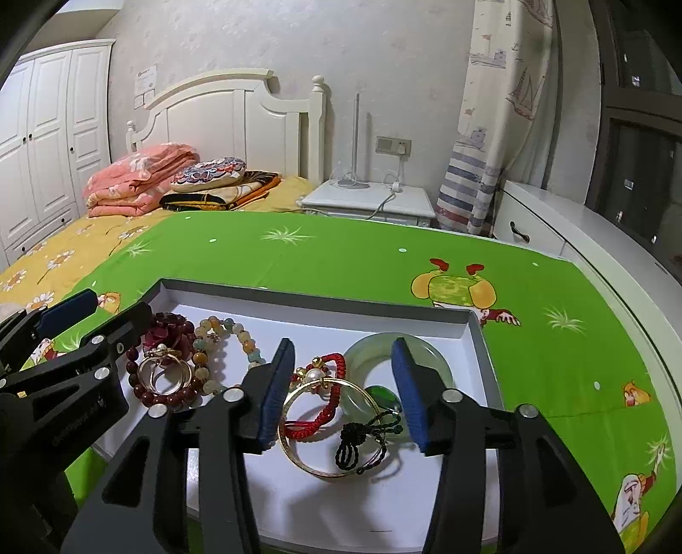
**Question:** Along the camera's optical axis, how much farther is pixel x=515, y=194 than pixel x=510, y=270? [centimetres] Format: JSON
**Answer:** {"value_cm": 30.3}

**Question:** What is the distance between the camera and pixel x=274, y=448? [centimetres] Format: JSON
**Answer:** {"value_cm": 12.9}

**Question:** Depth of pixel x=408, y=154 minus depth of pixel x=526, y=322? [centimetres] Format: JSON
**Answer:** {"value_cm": 93.6}

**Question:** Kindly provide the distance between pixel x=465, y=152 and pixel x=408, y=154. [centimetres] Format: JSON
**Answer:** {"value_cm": 37.6}

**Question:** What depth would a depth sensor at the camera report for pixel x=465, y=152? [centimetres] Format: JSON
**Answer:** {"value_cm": 83.7}

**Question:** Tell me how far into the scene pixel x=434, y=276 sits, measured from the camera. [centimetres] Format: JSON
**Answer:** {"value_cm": 28.8}

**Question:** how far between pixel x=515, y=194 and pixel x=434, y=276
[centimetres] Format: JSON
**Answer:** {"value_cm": 56.3}

